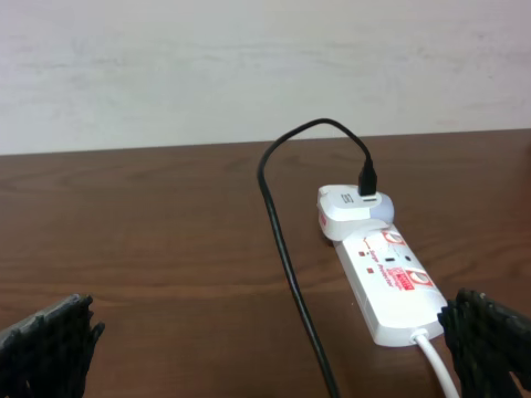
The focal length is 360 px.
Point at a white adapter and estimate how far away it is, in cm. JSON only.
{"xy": [401, 299], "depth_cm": 28.0}
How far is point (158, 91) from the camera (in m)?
0.55
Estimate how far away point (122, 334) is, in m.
0.29
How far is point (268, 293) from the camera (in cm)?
32.1
